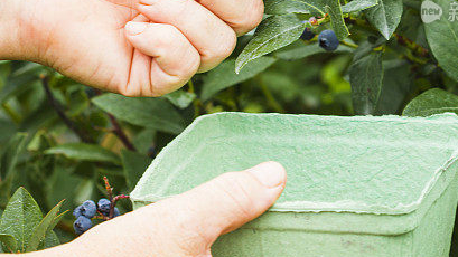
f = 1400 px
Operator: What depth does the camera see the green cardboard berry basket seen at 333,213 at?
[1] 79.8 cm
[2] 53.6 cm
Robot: [2] 53.6 cm
